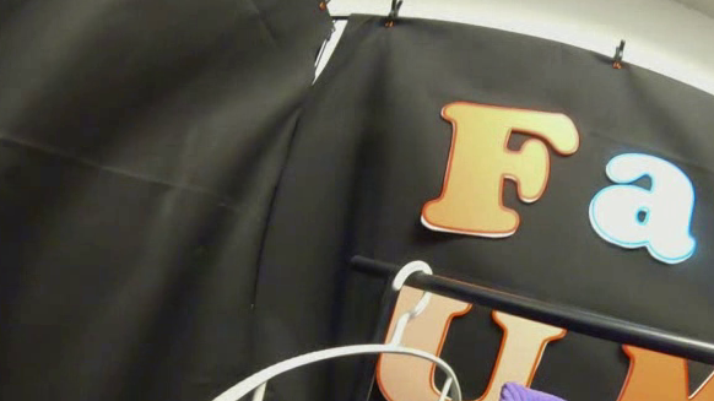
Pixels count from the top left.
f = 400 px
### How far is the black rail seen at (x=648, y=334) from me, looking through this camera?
Around 19.8 cm

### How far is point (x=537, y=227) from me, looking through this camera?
Around 63.5 cm

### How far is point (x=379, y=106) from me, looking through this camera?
Around 85.9 cm

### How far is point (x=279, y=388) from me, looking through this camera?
Around 70.3 cm

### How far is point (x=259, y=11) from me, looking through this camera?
Around 69.8 cm

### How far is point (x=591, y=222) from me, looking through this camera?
Around 60.5 cm

